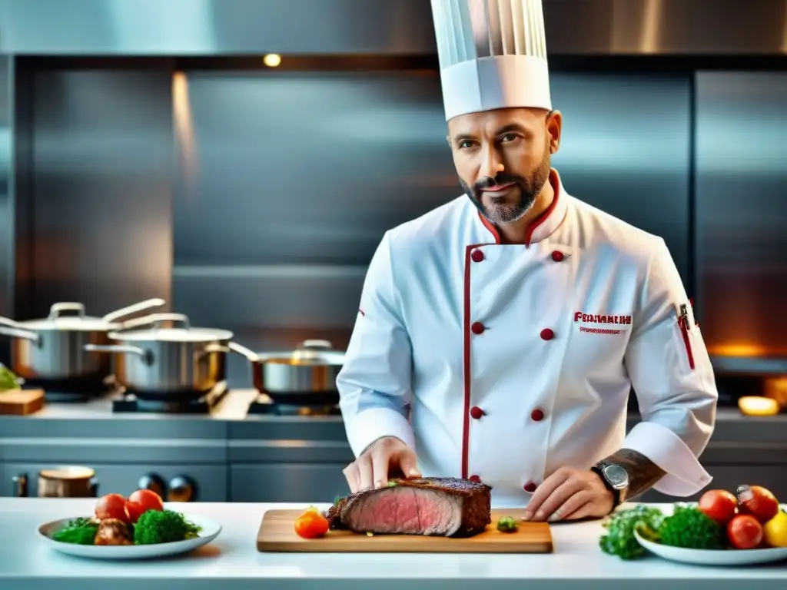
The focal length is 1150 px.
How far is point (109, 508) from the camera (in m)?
2.053
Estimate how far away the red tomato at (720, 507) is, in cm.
198.0
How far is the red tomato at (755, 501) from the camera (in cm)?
200.2
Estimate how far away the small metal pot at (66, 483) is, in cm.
306.2
